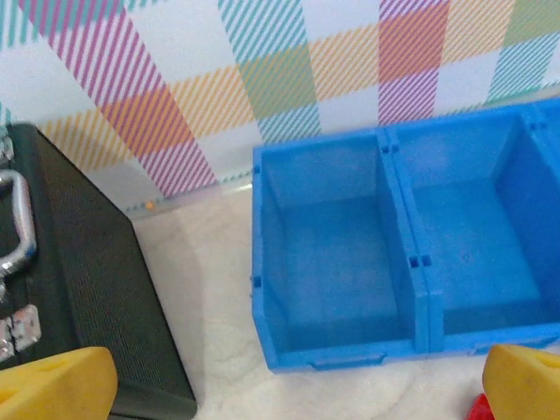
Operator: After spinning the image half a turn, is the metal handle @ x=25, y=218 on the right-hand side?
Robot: Yes.
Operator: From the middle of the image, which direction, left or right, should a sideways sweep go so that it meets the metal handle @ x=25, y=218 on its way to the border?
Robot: Left.
